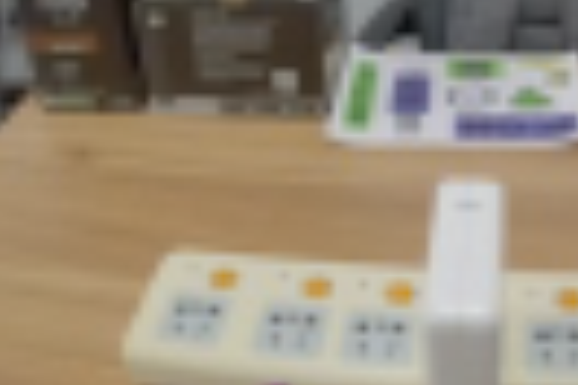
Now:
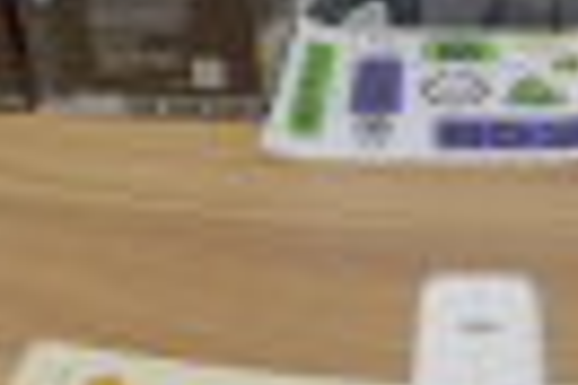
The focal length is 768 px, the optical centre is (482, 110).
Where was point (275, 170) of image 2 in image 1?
[335, 152]
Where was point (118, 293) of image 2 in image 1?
[223, 231]
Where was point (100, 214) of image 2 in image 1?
[205, 181]
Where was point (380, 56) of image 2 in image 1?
[414, 72]
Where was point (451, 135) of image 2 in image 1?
[467, 128]
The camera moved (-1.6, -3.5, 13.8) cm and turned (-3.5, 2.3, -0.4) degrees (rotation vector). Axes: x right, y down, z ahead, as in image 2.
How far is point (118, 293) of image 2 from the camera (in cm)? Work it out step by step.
Match in image 1: (223, 231)
Lens distortion: too large to triangulate
Estimated depth ≈ 30.0 cm
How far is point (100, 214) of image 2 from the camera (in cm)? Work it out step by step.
Match in image 1: (205, 181)
Lens distortion: too large to triangulate
Estimated depth ≈ 34.1 cm
